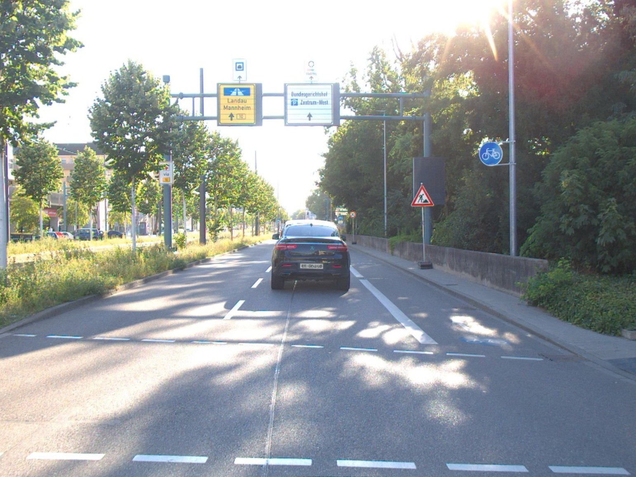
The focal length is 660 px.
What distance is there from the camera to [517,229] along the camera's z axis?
60.6 ft

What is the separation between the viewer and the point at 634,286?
11456 millimetres

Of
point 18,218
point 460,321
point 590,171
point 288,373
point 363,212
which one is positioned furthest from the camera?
point 18,218

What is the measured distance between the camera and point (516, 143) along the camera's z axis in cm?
1955

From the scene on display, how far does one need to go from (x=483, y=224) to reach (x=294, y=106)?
32.0 ft

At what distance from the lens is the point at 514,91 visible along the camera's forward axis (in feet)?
56.4

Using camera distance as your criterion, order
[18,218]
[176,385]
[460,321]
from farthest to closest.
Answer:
[18,218]
[460,321]
[176,385]

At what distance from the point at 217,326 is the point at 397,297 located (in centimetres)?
598

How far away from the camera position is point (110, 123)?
2215 centimetres

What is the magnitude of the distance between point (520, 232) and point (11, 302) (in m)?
13.1

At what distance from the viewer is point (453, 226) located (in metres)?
24.7

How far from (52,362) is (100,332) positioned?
7.91 ft

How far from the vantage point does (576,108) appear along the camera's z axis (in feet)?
57.6

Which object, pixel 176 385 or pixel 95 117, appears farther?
pixel 95 117

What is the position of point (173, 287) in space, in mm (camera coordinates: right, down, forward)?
(-3823, 1229, 17554)

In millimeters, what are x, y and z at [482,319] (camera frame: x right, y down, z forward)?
(3008, 1414, 12191)

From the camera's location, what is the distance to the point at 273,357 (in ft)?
26.7

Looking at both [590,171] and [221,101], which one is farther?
[221,101]

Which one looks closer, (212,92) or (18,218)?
(212,92)

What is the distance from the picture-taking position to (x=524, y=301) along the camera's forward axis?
13526 mm

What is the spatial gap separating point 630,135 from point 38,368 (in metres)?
11.3

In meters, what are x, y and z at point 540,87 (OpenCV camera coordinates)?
(6.12, -3.97, 18.28)

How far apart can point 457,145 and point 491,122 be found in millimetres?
5895
